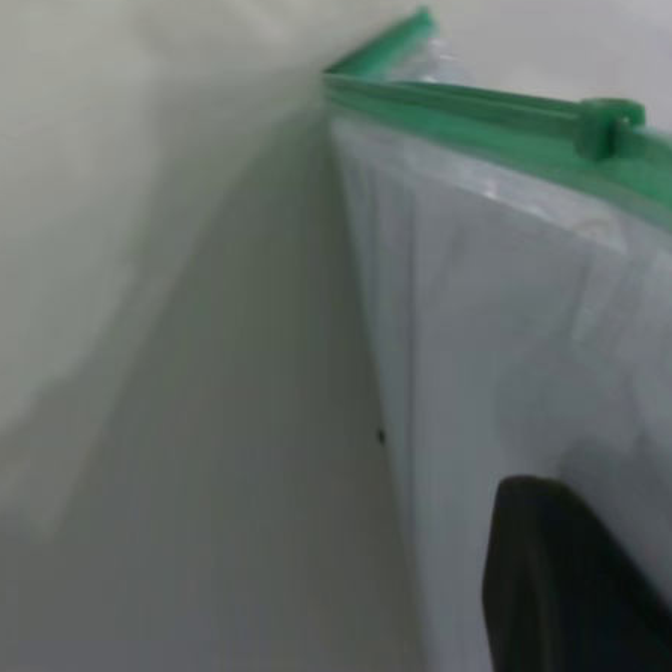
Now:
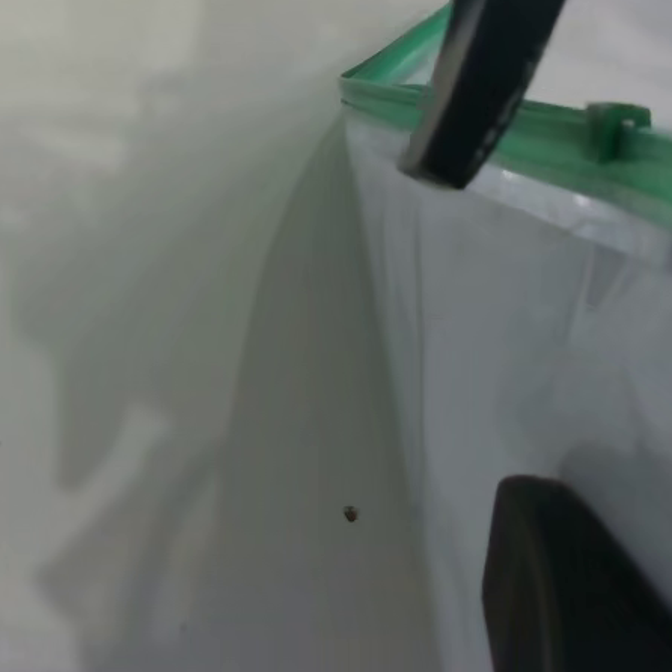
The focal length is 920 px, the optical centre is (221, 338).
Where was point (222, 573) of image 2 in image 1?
[260, 456]
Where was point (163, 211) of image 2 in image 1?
[292, 135]
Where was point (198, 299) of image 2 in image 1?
[301, 219]
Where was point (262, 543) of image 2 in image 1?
[300, 444]
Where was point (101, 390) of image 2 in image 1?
[202, 261]
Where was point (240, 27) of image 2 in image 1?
[393, 13]
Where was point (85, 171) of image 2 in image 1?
[237, 74]
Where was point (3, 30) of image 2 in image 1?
out of view
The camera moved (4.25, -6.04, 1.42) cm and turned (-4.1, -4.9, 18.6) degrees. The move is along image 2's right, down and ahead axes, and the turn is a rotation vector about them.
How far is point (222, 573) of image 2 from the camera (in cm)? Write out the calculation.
Match in image 1: (260, 456)
Lens distortion: small
With the camera's turn undone = (260, 456) rotated by (4.1, 4.9, -18.6) degrees = (363, 360)
Shift in y = 360 − 573 = -213 px
Pixels from centre = 360 − 338 = 22 px
Depth = (focal length × move down − pixels from centre × move ahead) / shift = (920 × (-6.04) − 22 × 1.42) / (-213) = (-5556.8 − 31.24) / (-213) = -5588.04 / (-213) = 26.2 cm
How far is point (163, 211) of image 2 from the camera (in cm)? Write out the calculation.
Match in image 1: (292, 135)
Lens distortion: small
With the camera's turn undone = (292, 135) rotated by (4.1, 4.9, -18.6) degrees = (291, 39)
Shift in y = 39 − 211 = -172 px
Pixels from centre = 39 − 338 = -299 px
Depth = (focal length × move down − pixels from centre × move ahead) / shift = (920 × (-6.04) − (-299) × 1.42) / (-172) = (-5556.8 − (-424.58)) / (-172) = -5132.22 / (-172) = 29.8 cm
